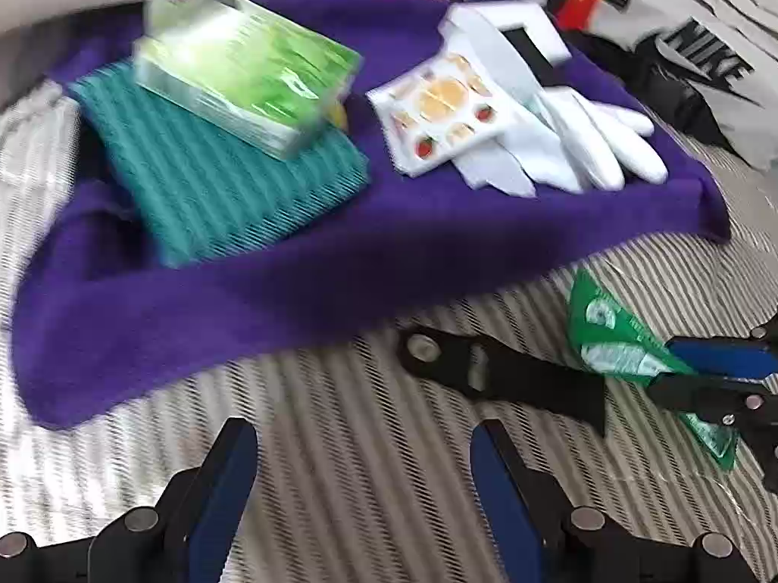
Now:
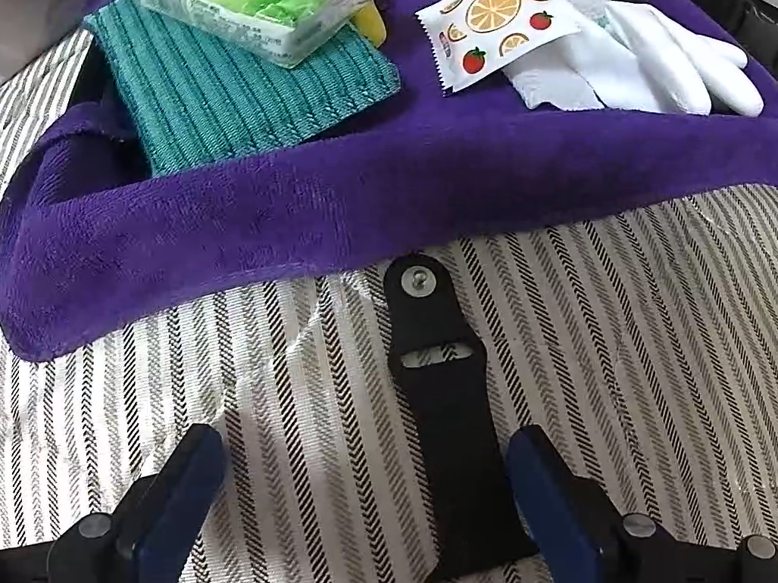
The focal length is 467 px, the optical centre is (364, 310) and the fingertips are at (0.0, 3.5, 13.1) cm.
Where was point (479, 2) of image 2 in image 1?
[428, 91]
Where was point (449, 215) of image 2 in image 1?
[417, 288]
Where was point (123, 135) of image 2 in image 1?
[127, 213]
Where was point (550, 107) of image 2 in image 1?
[491, 188]
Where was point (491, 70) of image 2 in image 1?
[442, 158]
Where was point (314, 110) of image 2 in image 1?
[303, 198]
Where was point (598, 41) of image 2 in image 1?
[528, 125]
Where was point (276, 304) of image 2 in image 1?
[285, 370]
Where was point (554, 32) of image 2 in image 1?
[496, 124]
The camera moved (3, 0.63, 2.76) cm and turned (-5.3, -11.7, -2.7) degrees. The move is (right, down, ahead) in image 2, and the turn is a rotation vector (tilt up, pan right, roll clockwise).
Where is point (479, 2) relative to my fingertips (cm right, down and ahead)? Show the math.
Match in image 1: (428, 91)
Lens distortion: too large to triangulate
Depth ≈ 16.8 cm
Right of the camera ≈ 5.1 cm
Down from the camera ≈ -13.6 cm
From the fingertips = (right, down, depth) - fingertips = (5.1, -13.6, 16.8) - (0.0, 3.5, 13.1) = (5.1, -17.1, 3.7) cm
Between the fingers? no
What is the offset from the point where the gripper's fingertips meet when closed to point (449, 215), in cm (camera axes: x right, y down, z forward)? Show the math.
Match in image 1: (417, 288)
Lens distortion: small
Without the rotation = (417, 288) rotated by (5.3, 11.7, 2.7) degrees = (520, 247)
Shift in x = 520 - 449 = 71 px
Pixels from centre = 520 - 364 = 156 px
Depth = (focal length * move right - pixels from centre * move ahead) / shift = (467 * 3 - 156 * 2.76) / 71 = (1401 - 430.56) / 71 = 970.44 / 71 = 13.7 cm
Right of the camera ≈ 2.6 cm
Down from the camera ≈ -2.9 cm
From the fingertips = (right, down, depth) - fingertips = (2.6, -2.9, 13.7) - (0.0, 3.5, 13.1) = (2.6, -6.4, 0.6) cm
Between the fingers? no
